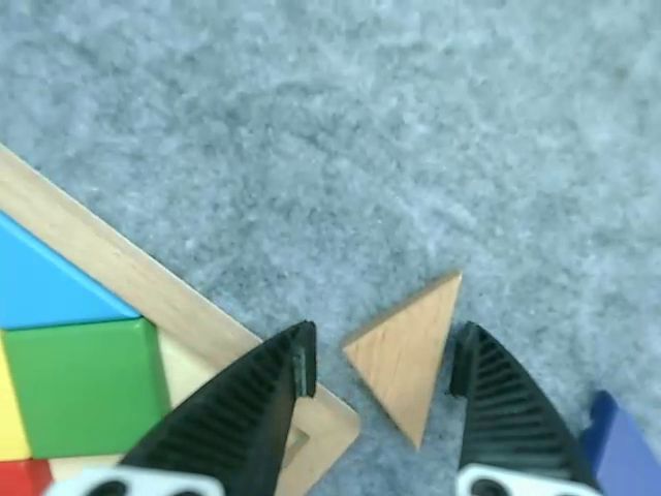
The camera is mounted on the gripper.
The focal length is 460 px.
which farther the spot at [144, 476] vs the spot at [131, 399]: The spot at [131, 399].
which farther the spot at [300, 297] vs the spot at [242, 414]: The spot at [300, 297].
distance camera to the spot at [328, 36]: 10.7 centimeters.
